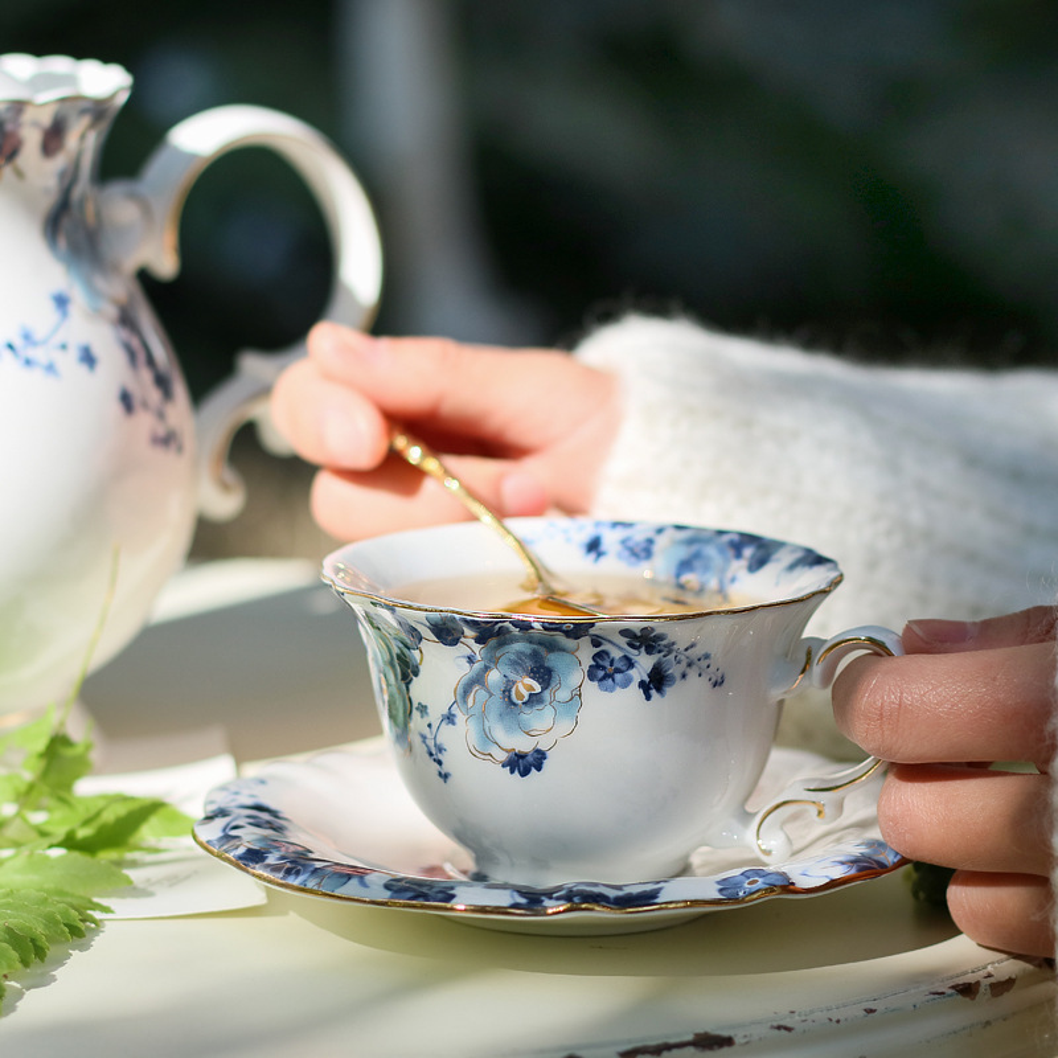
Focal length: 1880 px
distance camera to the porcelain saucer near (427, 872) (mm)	368
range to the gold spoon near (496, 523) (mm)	411
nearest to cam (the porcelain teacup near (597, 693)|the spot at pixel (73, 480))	porcelain teacup near (597, 693)
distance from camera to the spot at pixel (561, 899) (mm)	328
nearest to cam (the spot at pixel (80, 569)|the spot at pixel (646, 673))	spot at pixel (646, 673)
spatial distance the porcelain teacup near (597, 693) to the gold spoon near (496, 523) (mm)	77
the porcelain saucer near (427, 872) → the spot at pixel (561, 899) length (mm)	48
